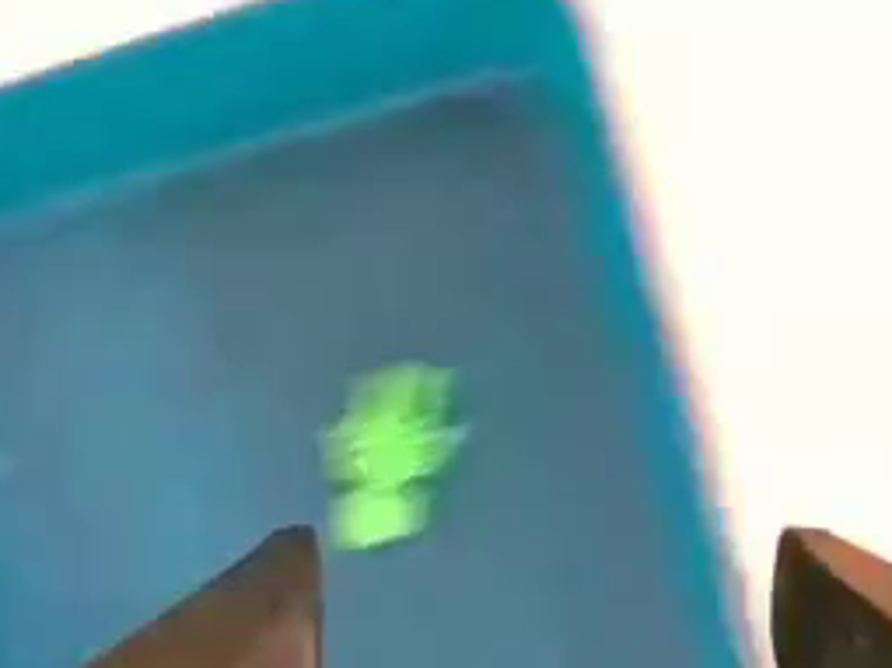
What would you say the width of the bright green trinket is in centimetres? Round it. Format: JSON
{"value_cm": 3}

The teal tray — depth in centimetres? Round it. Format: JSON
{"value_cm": 25}

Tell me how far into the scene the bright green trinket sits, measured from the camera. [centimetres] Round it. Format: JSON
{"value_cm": 23}

